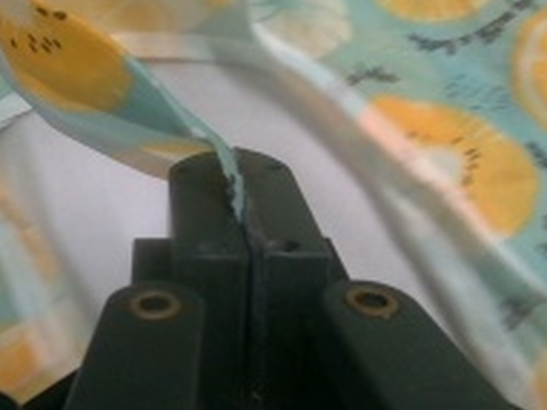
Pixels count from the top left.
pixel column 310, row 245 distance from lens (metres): 0.08
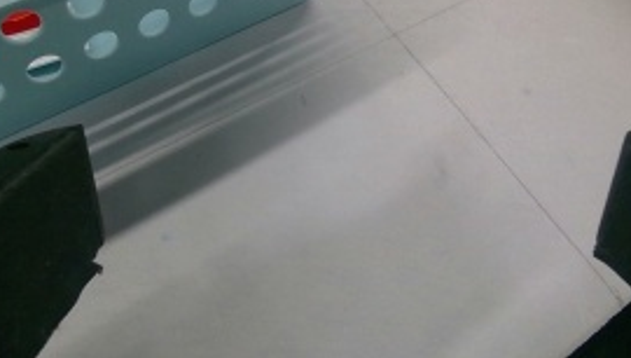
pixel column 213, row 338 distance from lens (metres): 0.12
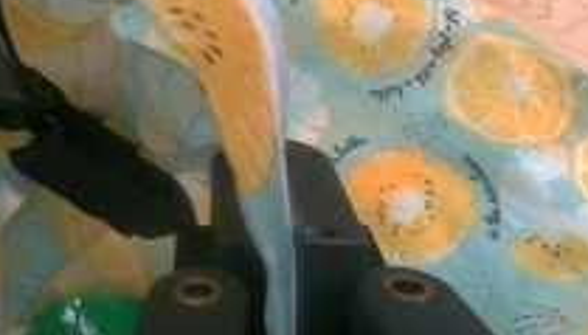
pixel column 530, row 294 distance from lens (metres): 0.22
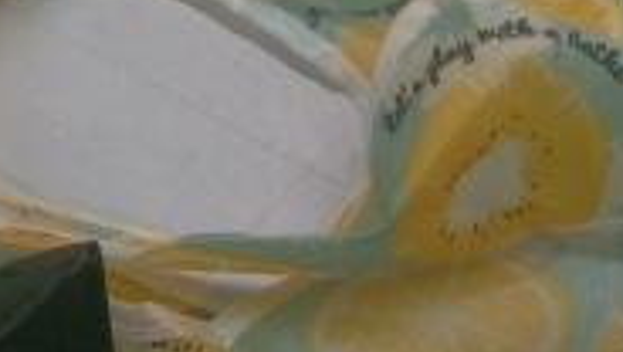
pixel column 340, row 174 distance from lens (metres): 0.19
